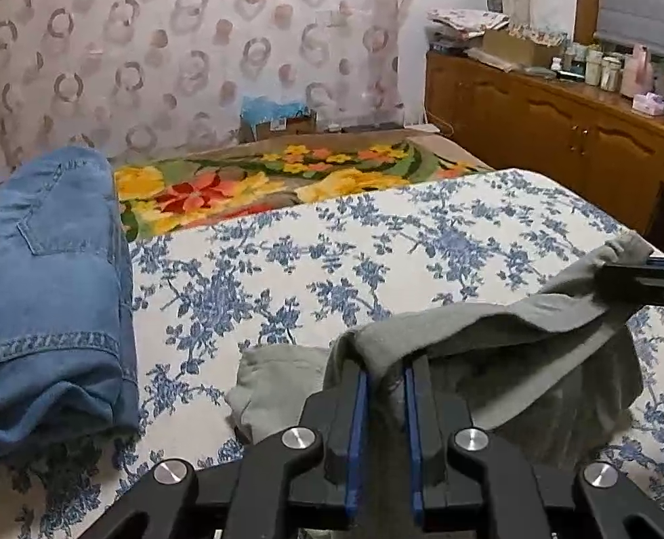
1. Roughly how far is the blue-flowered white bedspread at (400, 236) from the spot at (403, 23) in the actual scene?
Around 2.01 m.
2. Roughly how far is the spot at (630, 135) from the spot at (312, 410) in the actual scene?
Around 1.50 m.
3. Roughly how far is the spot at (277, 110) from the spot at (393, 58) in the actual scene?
Around 0.69 m.
